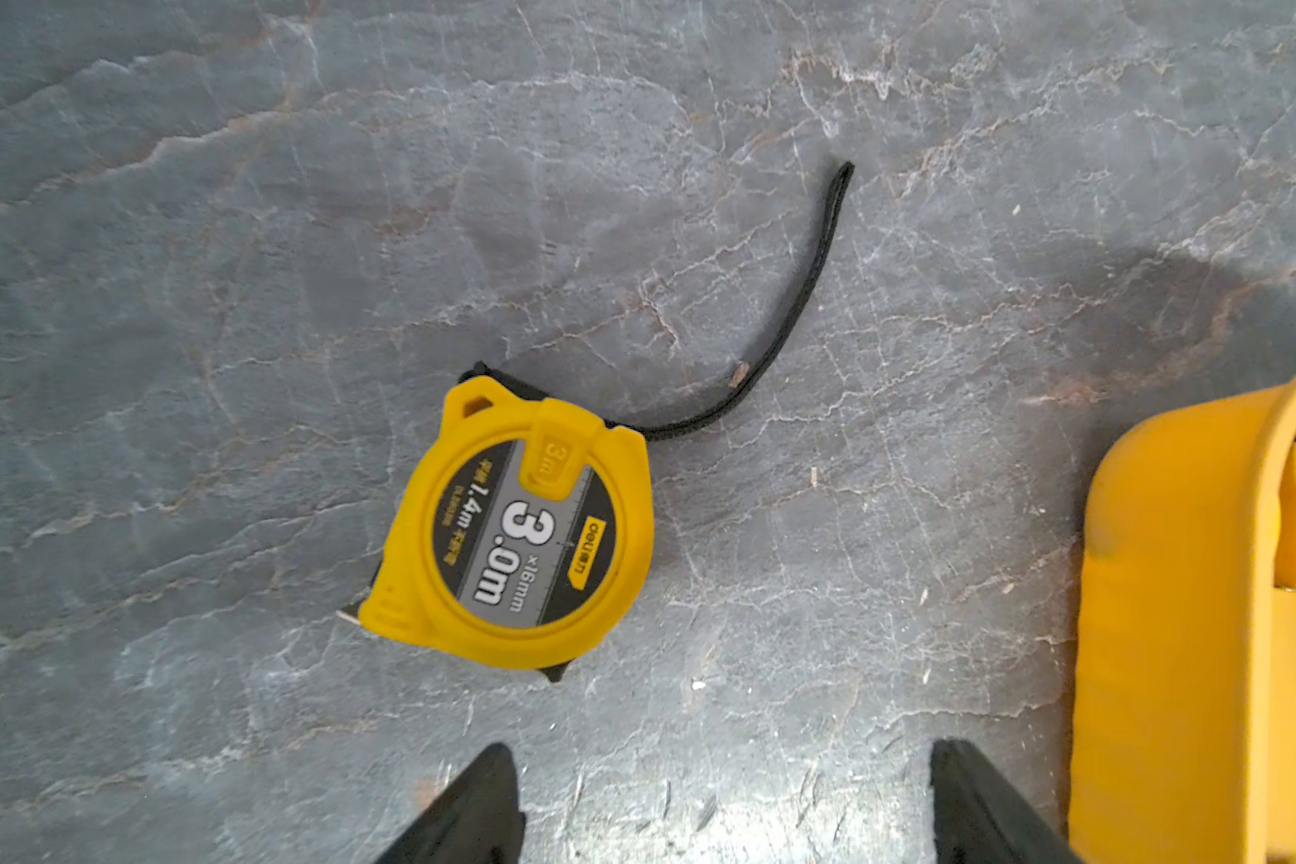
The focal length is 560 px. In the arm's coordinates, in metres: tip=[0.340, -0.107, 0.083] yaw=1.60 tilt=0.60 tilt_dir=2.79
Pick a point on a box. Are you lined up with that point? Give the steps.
Box: pixel (1164, 628)
Spot straight below the gripper: (660, 668)
Error right in the picture ≈ 0.137 m
Error up in the picture ≈ 0.012 m
Picture right, in the arm's axes = (cos(yaw), sin(yaw)) = (cos(1.60), sin(1.60)) = (-0.029, 1.000)
Picture up, in the arm's axes = (-sin(yaw), cos(yaw)) = (-1.000, -0.029)
Move = error right * picture right + error up * picture up = 0.137 * (-0.029, 1.000) + 0.012 * (-1.000, -0.029) = (-0.016, 0.137) m
Target = tip + move = (0.340, -0.107) + (-0.016, 0.137) = (0.324, 0.030) m
Length of the move = sqrt((-0.016)^2 + 0.137^2) = 0.138 m
Lined up (within 0.02 m)? 0.138 >= 0.02, so no
